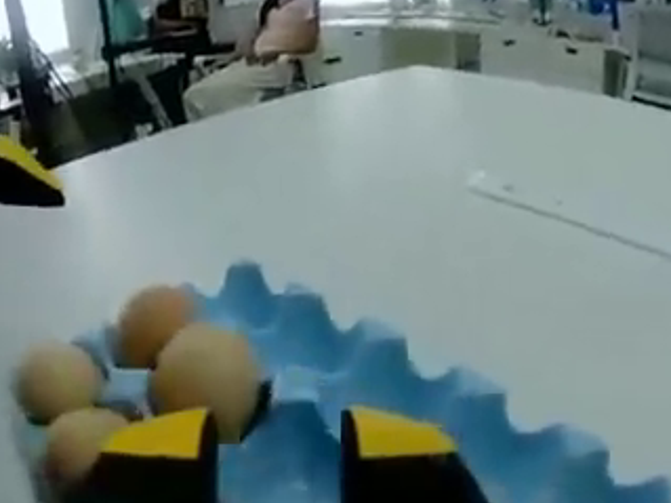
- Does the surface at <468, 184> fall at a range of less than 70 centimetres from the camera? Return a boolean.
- true
